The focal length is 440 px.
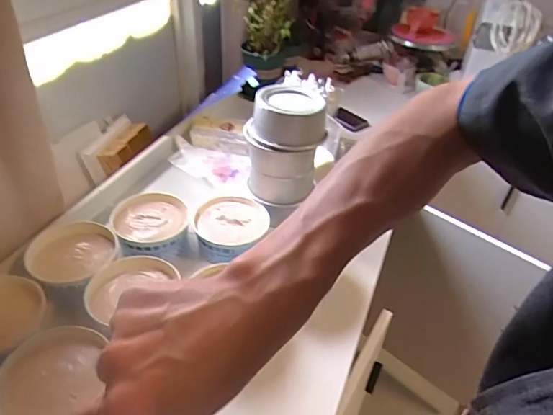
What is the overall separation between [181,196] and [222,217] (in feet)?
0.824

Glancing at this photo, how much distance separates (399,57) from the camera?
174.1cm

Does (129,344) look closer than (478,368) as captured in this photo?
Yes

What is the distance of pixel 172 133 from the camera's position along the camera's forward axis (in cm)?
120.2

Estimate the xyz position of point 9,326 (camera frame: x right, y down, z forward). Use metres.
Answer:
(-0.423, 0.188, 0.695)

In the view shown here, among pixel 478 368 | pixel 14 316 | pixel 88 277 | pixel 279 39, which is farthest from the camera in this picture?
pixel 478 368

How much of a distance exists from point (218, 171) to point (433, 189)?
828 mm

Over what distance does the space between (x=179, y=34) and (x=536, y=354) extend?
1.394m

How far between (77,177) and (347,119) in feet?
2.682

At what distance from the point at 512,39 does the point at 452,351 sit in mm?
1054

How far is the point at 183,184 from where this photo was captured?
1120 mm

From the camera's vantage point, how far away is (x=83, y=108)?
46.31 inches

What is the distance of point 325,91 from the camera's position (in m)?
1.229

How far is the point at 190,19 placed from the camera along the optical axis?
4.604ft

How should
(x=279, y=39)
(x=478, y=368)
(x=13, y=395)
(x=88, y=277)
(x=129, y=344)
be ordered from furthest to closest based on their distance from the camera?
(x=478, y=368)
(x=279, y=39)
(x=88, y=277)
(x=13, y=395)
(x=129, y=344)

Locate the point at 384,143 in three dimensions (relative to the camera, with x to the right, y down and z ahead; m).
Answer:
(0.081, -0.048, 0.329)

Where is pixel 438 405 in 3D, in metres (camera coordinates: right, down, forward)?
(0.556, 0.679, 1.502)

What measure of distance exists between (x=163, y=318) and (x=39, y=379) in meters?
0.488

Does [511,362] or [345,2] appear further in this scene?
[345,2]

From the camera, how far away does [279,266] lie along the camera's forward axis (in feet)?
0.908

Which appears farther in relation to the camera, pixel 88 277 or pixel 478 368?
pixel 478 368

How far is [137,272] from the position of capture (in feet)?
2.621

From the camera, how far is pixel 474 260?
140.3 centimetres
